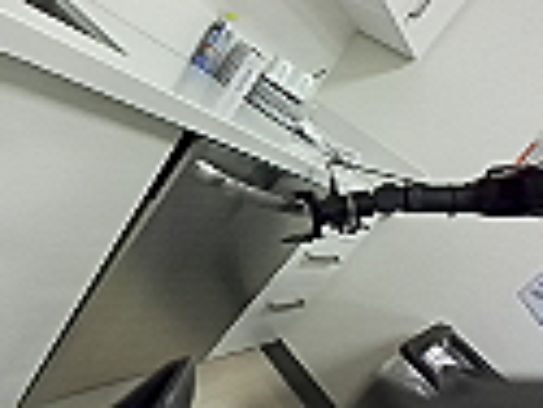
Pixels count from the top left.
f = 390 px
Query: From this vantage point, how far off is the point at x=102, y=141?
(a) 17.8 centimetres
(b) 56.7 centimetres
(c) 31.7 centimetres
Result: b
Query: Which sits closer to the camera, the point at x=501, y=197 or the point at x=523, y=62, in this frame?
(a) the point at x=501, y=197
(b) the point at x=523, y=62
Result: a
Query: What's the depth to the point at x=510, y=271?
(a) 135.8 centimetres
(b) 193.8 centimetres
Result: a
Query: How far does the point at x=510, y=180 lie from the point of view of this shot?
(a) 43.4 centimetres
(b) 81.5 centimetres
Result: b
Query: In this picture, how far from the camera is the point at x=28, y=353?
(a) 206.8 centimetres
(b) 76.0 centimetres
(c) 125.3 centimetres
(d) 341.2 centimetres
Result: b
Query: Give an estimate of the distance between the point at x=501, y=197 and the point at x=510, y=180.
(a) 6.2 centimetres
(b) 1.4 centimetres
(c) 2.3 centimetres
(d) 3.8 centimetres
Result: d
Query: What depth does the camera see the point at x=210, y=45 at?
(a) 125.8 centimetres
(b) 83.8 centimetres
Result: a
